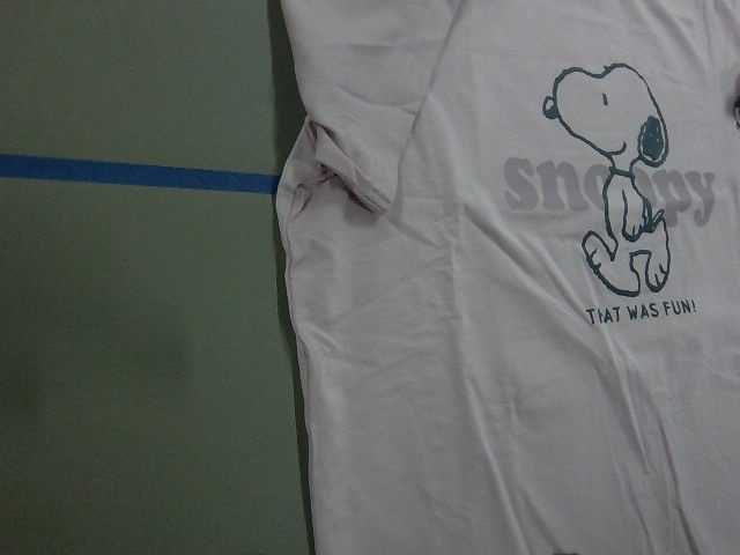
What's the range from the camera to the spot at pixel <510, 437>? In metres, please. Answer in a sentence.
Along the camera's viewing axis, the spot at pixel <510, 437> is 0.316 metres out.
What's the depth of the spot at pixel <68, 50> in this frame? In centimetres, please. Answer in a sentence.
From where the picture was taken, the spot at pixel <68, 50> is about 24.3 centimetres away.
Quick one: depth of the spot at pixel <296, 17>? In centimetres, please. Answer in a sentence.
The spot at pixel <296, 17> lies at roughly 29.1 centimetres from the camera.
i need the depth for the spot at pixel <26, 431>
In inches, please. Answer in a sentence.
The spot at pixel <26, 431> appears at a camera distance of 8.6 inches.
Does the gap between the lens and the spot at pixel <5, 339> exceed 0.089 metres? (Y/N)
Y
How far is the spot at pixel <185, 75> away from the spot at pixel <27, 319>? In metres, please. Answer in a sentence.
As the crow flies, the spot at pixel <185, 75> to the spot at pixel <27, 319> is 0.134 metres.
